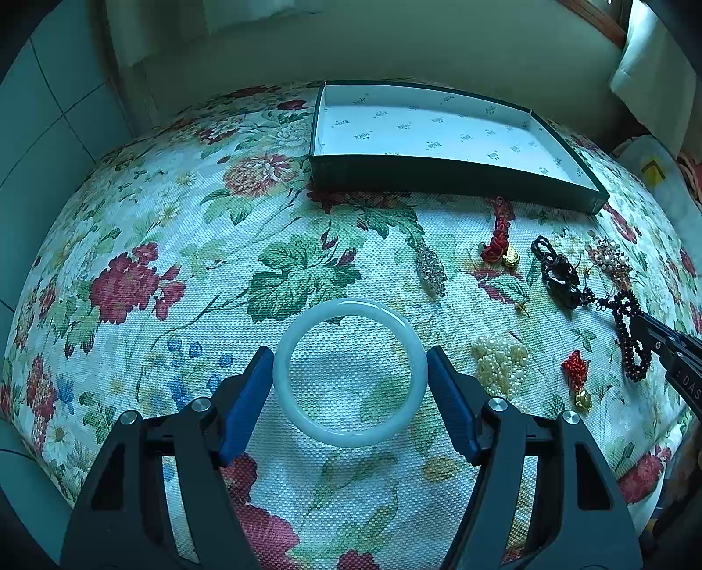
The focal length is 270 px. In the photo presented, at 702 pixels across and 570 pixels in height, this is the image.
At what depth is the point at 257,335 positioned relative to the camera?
0.148 meters

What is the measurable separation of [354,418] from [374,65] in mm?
617

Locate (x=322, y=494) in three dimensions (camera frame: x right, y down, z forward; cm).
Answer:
(-1.4, 10.4, 10.3)

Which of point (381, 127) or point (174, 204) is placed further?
point (381, 127)

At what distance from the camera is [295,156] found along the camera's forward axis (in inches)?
9.36

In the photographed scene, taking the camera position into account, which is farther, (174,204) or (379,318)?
(174,204)

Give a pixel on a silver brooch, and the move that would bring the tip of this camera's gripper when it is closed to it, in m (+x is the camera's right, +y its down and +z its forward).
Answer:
[432,267], offset (0.051, -0.045, 0.031)

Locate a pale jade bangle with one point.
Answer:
(351, 307)

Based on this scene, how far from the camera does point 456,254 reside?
0.589 ft

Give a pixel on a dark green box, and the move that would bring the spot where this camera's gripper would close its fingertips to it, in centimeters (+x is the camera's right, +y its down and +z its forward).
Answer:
(438, 175), offset (7.0, -12.0, 6.3)

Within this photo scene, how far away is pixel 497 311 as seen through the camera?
0.157 metres

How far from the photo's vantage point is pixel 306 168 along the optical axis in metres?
0.228

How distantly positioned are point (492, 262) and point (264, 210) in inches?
6.93

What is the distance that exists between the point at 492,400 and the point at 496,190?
0.196 meters

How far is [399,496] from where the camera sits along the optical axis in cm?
10.3

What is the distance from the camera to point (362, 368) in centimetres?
13.9

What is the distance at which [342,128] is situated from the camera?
0.877ft

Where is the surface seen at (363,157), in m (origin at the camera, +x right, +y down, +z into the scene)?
(0.009, -0.090, 0.179)

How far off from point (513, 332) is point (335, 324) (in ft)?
0.370

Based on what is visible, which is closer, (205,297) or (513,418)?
(513,418)
